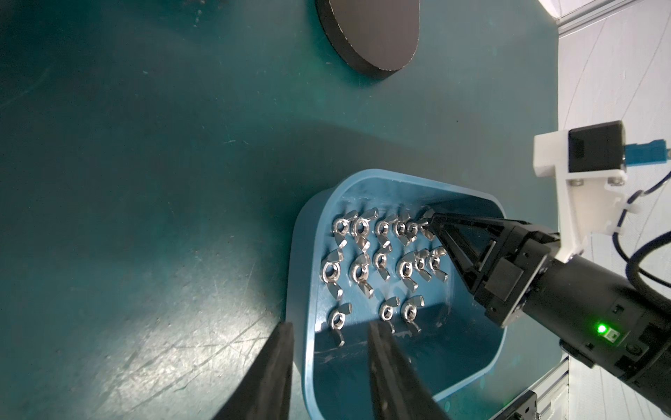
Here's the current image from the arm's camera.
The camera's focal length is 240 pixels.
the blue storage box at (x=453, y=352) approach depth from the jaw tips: 9 centimeters
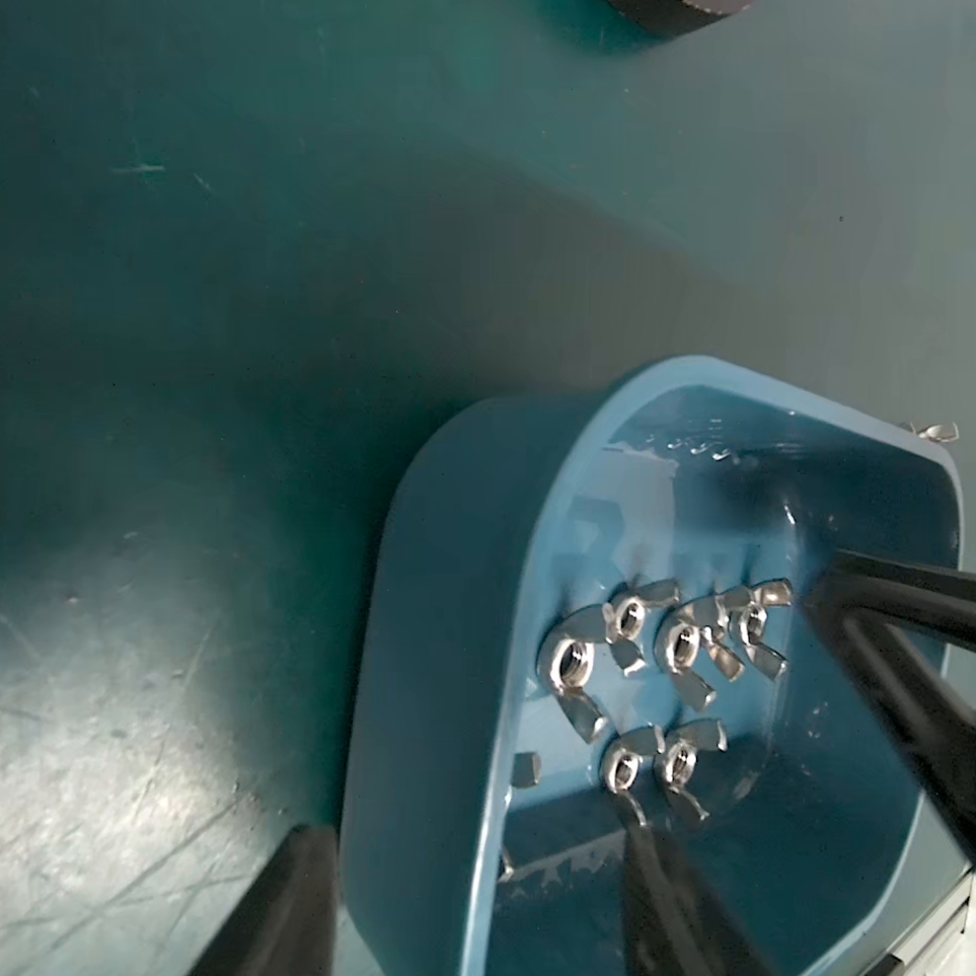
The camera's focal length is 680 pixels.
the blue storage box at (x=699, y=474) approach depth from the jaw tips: 16 centimeters
